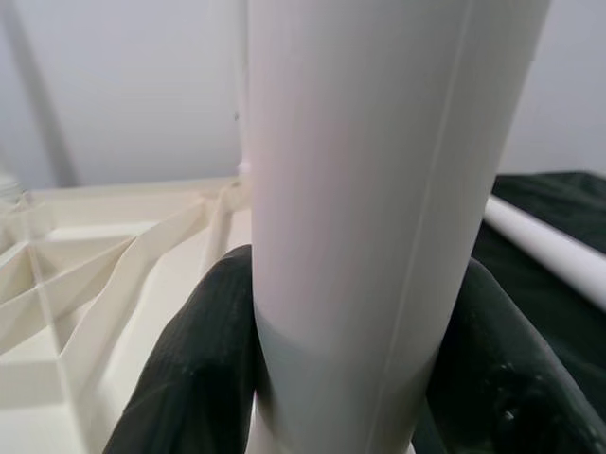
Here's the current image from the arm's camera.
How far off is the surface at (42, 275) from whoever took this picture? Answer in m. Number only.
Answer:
0.345
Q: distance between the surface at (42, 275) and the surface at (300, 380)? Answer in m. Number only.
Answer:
0.367
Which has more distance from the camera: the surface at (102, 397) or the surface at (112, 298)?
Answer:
surface at (112, 298)
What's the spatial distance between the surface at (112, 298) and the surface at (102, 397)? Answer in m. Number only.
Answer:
0.115
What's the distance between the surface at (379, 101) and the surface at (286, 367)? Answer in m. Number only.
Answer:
0.044
